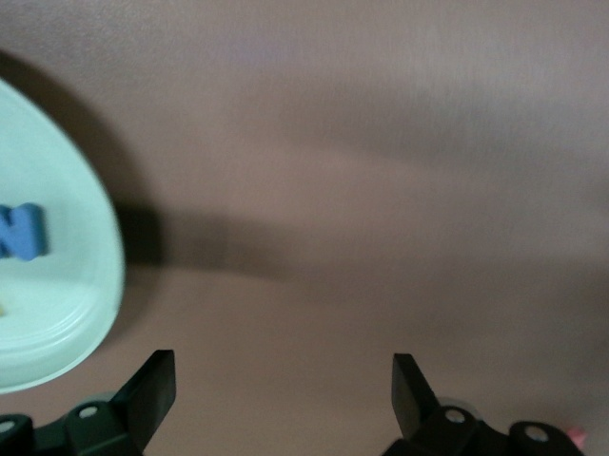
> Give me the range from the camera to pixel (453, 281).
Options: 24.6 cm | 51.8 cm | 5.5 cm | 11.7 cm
24.6 cm
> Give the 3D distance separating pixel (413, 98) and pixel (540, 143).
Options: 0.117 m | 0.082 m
0.082 m
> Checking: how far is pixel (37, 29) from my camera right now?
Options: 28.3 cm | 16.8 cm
16.8 cm
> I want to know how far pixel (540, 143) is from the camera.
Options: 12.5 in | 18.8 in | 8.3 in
8.3 in
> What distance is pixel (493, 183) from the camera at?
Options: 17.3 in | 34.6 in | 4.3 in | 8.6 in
8.6 in
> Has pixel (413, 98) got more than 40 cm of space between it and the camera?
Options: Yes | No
No
